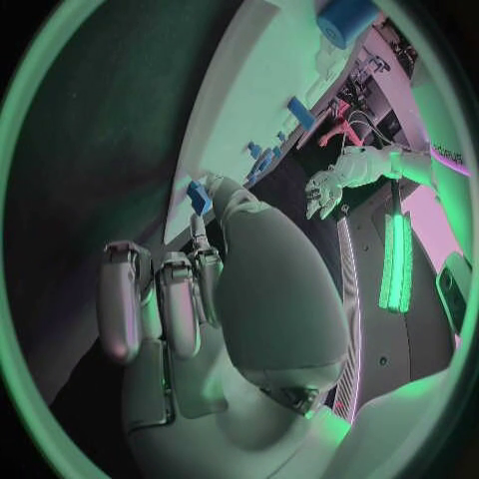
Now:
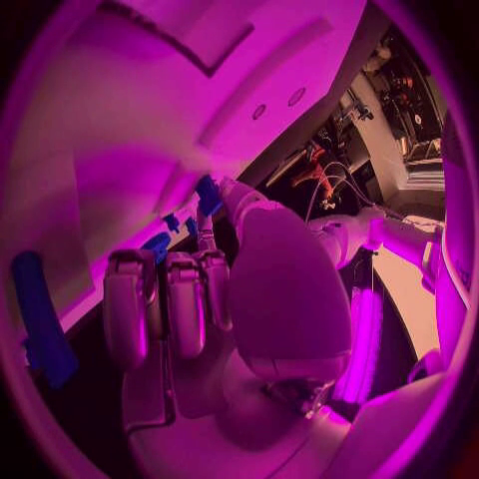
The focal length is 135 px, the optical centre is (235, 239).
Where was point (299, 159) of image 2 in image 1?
[326, 117]
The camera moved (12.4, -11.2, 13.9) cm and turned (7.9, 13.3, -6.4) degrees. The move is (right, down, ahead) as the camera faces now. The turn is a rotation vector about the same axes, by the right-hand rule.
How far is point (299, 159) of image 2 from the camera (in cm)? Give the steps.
In image 1: (326, 117)
Lens distortion: too large to triangulate
Depth ~ 129.1 cm
